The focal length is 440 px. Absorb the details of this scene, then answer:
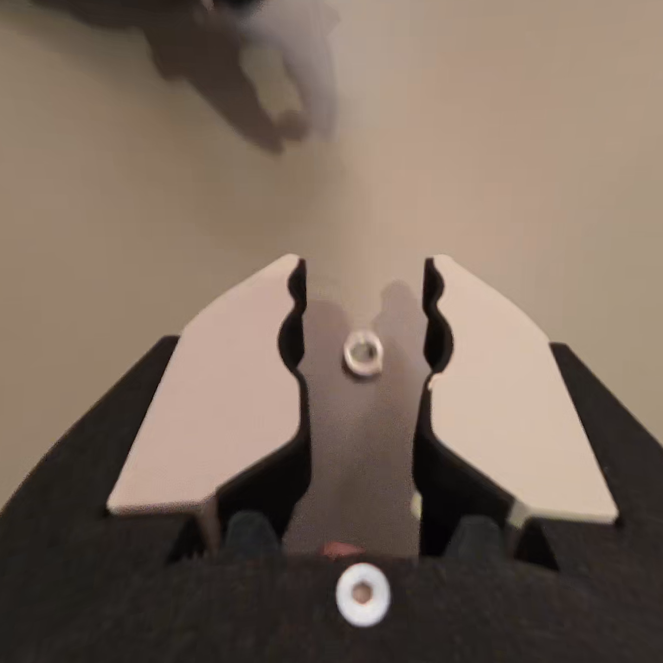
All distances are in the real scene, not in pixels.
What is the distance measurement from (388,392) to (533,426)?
114mm

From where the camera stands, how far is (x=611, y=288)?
0.192 meters

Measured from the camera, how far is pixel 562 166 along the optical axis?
0.681 ft

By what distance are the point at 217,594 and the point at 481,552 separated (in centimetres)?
3.2

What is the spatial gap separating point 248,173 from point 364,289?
0.083 metres

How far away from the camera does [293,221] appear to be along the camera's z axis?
0.207 metres

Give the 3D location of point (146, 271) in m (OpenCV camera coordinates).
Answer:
(-0.082, -0.029, 0.205)

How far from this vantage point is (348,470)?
0.592ft

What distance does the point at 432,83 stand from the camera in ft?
0.730

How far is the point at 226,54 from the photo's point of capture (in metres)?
0.231

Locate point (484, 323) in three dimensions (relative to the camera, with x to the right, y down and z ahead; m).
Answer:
(0.035, -0.002, 0.096)

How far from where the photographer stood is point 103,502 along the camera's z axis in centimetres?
6.7

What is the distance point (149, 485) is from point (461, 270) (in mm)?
87

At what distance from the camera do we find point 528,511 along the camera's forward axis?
6.2cm

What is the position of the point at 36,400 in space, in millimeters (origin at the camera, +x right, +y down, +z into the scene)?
(-119, 27, 193)

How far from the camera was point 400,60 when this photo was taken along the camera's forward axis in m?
0.227
